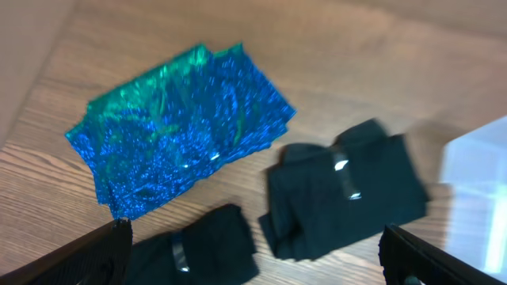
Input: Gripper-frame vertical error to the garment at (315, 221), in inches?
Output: 5.9 in down
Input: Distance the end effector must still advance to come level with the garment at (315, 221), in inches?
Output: 6.6 in
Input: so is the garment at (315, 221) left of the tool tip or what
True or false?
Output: False
